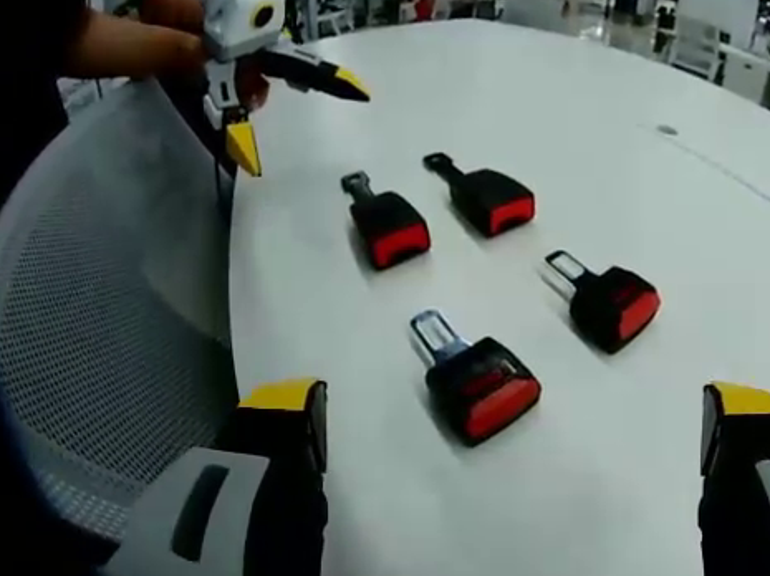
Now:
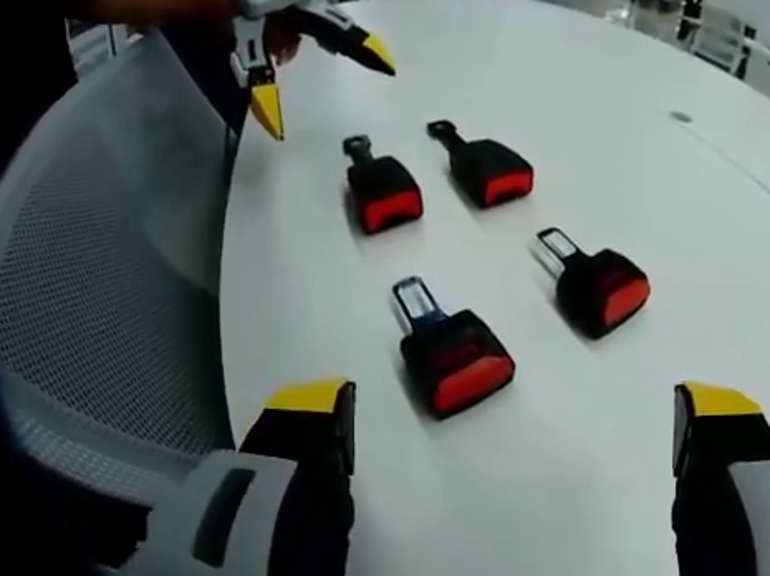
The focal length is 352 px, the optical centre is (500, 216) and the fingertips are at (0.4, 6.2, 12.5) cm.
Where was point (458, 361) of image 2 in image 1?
[485, 387]
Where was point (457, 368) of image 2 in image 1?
[485, 394]
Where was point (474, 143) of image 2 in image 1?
[472, 173]
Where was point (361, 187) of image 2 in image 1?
[366, 224]
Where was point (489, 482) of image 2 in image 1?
[525, 500]
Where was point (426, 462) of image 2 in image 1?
[460, 486]
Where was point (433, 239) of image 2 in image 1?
[442, 269]
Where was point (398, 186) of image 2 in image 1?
[404, 220]
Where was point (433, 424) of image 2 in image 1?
[465, 450]
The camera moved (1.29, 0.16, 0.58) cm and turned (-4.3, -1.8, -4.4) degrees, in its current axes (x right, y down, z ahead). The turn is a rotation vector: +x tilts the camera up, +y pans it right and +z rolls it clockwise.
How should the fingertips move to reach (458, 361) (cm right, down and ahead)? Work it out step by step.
Match in image 1: (485, 387)
Lens distortion: small
With the camera's turn undone = (485, 387) rotated by (4.3, 1.8, 4.4) degrees = (485, 354)
Disparity in x = 485 - 458 = 27 px
Pixels from centre = 485 - 500 = -15 px
Depth = (focal length * move right - pixels from centre * move ahead) / disparity = (352 * 1.29 - (-15) * 0.58) / 27 = (454.08 - (-8.7)) / 27 = 462.78 / 27 = 17.1 cm
Right of the camera ≈ -2.2 cm
Down from the camera ≈ 7.5 cm
Offset = (right, down, depth) - fingertips = (-2.2, 7.5, 17.1) - (0.4, 6.2, 12.5) = (-2.6, 1.3, 4.6) cm
Between the fingers? no
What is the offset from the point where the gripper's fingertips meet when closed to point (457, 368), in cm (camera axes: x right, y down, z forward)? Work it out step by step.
Match in image 1: (485, 394)
Lens distortion: large, but it has little effect on this depth
With the camera's turn undone = (485, 394) rotated by (4.3, 1.8, 4.4) degrees = (484, 361)
Disparity in x = 484 - 457 = 27 px
Pixels from centre = 484 - 500 = -16 px
Depth = (focal length * move right - pixels from centre * move ahead) / disparity = (352 * 1.29 - (-16) * 0.58) / 27 = (454.08 - (-9.28)) / 27 = 463.36 / 27 = 17.2 cm
Right of the camera ≈ -2.2 cm
Down from the camera ≈ 7.9 cm
Offset = (right, down, depth) - fingertips = (-2.2, 7.9, 17.2) - (0.4, 6.2, 12.5) = (-2.6, 1.7, 4.7) cm
Between the fingers? no
